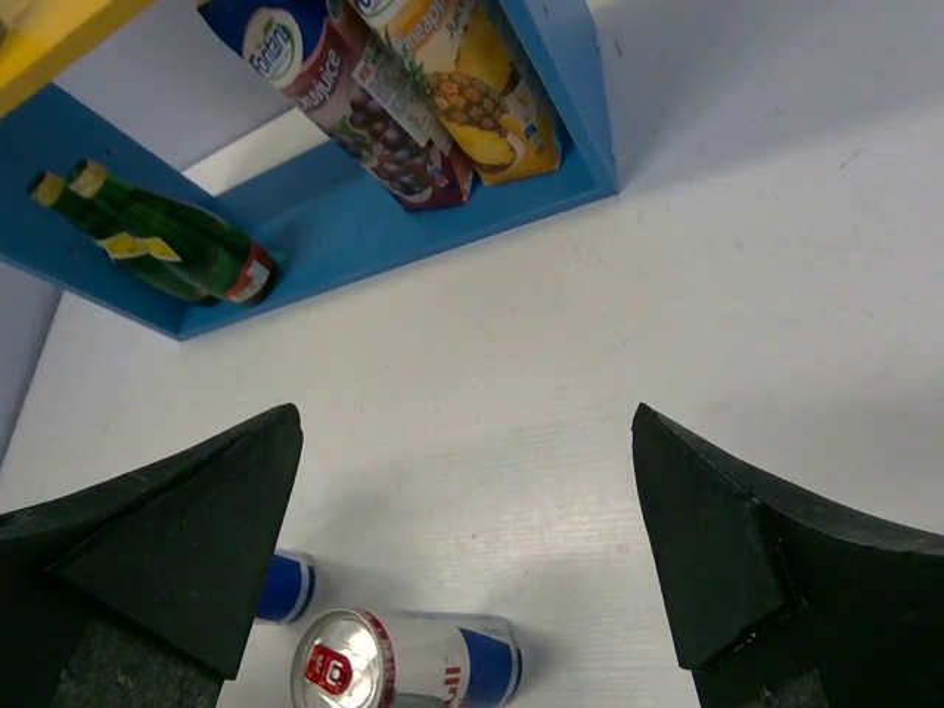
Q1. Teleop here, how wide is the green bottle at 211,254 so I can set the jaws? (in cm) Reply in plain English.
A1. Just about 5.3 centimeters.

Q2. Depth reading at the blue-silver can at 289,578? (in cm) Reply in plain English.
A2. Around 41.1 centimeters.

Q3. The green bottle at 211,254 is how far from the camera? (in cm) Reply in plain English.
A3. It's 52.7 centimeters away.

